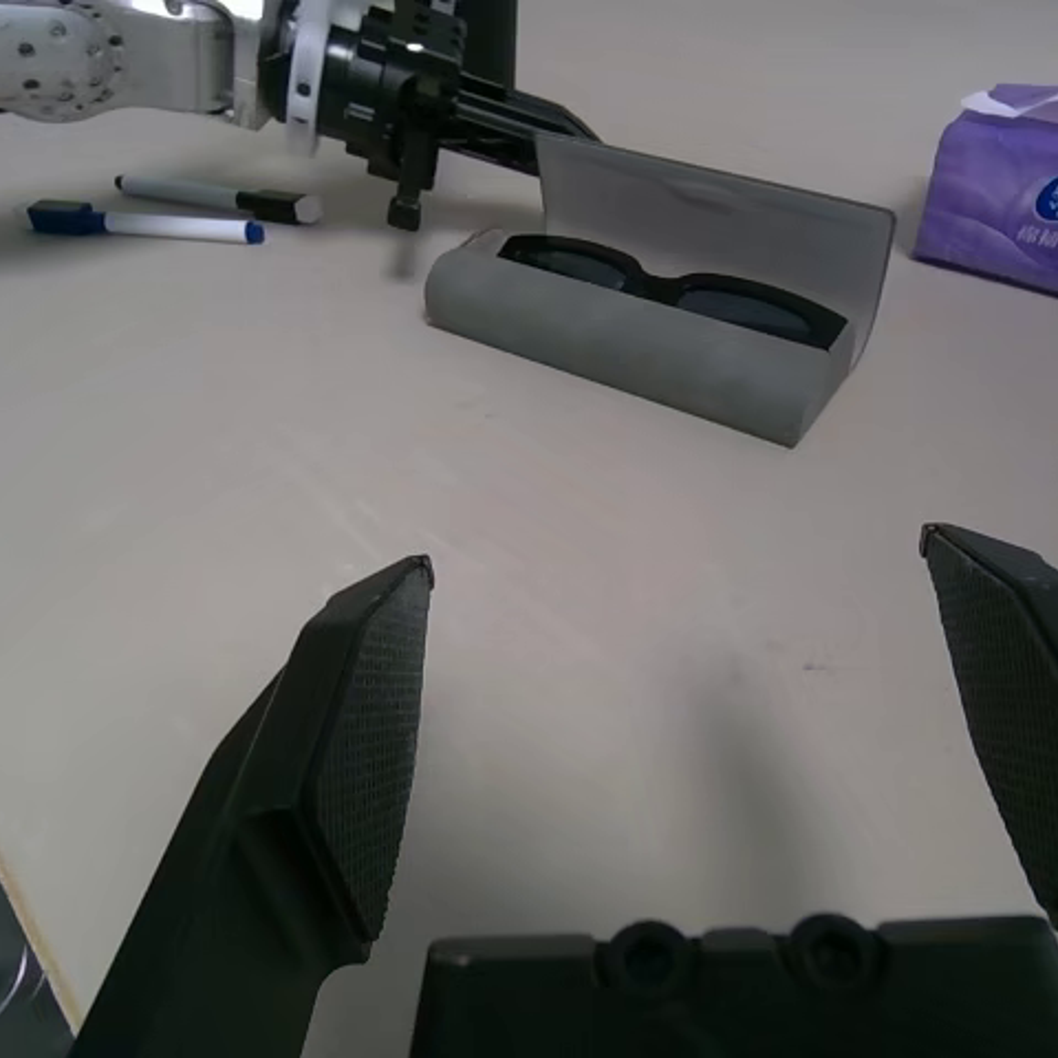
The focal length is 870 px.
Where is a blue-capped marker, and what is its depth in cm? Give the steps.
Location: (56, 219)
Edge pixels: (27, 216), (262, 227)
Apparent span = sqrt((262 - 27)^2 + (227 - 216)^2) = 235 px
Real span ≈ 11.0 cm
Depth = focal length * real span / apparent span = 870 * 11.0 / 235 = 40.7 cm
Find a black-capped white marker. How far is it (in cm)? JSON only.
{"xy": [281, 208], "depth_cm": 42.6}
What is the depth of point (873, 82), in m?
0.67
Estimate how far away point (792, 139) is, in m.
0.56
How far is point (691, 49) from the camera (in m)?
0.73
